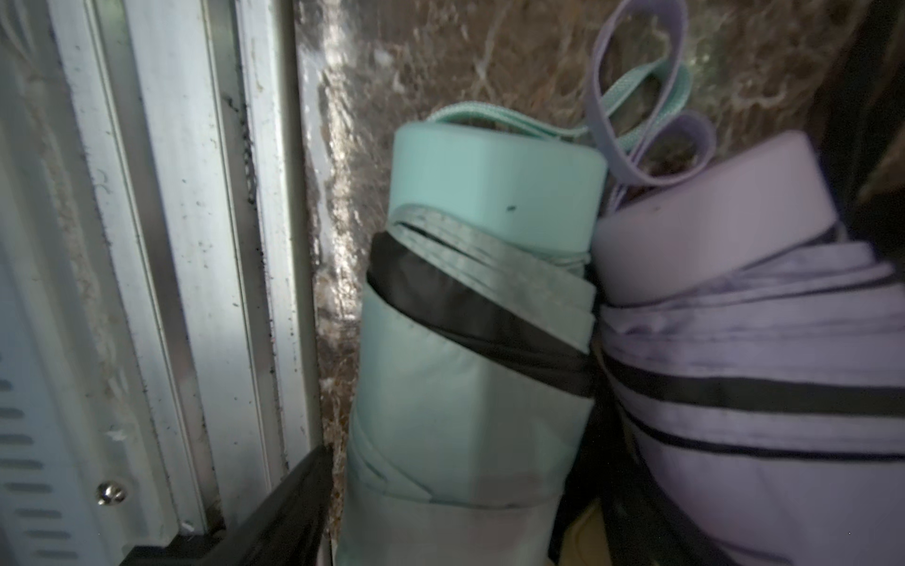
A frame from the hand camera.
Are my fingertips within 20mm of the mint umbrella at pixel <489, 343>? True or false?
False
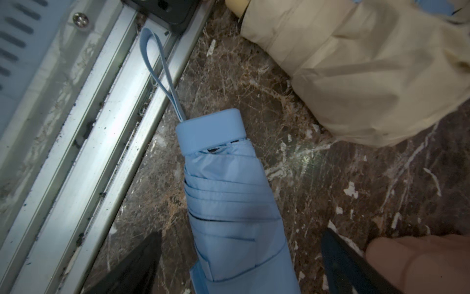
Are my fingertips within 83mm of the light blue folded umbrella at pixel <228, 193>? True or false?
True
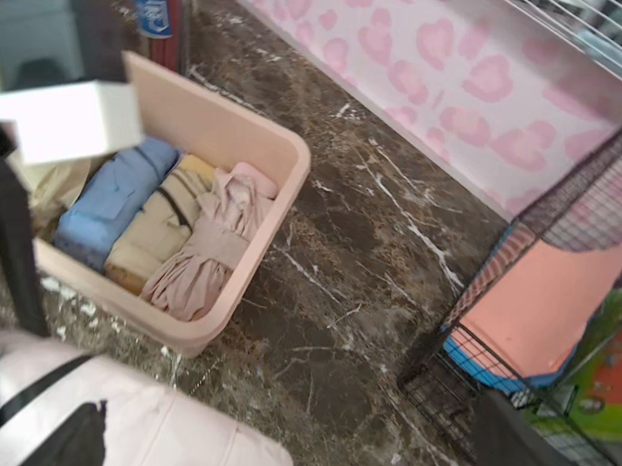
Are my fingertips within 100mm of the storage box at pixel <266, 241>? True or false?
False
